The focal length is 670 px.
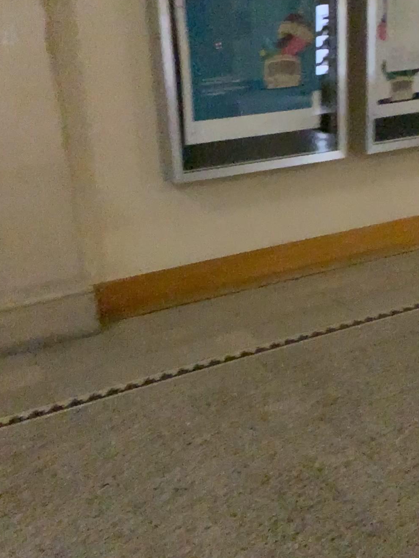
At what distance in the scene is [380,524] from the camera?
6.85 ft

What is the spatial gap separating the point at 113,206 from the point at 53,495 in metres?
1.64

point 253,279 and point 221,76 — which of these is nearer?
point 221,76

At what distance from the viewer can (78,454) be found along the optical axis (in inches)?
101

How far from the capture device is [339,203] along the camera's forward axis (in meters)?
4.16

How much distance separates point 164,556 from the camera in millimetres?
2041

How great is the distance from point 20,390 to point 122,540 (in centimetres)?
112

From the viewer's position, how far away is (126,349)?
11.0ft

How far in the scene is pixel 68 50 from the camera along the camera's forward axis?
3194 millimetres

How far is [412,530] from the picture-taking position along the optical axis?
2.05 m

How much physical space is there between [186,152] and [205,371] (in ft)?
3.96

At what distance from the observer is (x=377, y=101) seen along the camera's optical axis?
3984 mm

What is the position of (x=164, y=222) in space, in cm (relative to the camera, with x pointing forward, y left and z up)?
(371, 25, 31)

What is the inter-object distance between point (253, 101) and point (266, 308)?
114 cm

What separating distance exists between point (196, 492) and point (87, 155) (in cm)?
183

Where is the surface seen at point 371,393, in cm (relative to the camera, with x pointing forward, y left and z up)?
(279, -67, -48)

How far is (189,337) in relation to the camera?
344cm

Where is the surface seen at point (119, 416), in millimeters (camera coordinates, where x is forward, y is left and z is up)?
(2787, 362, -555)

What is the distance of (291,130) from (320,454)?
6.60ft
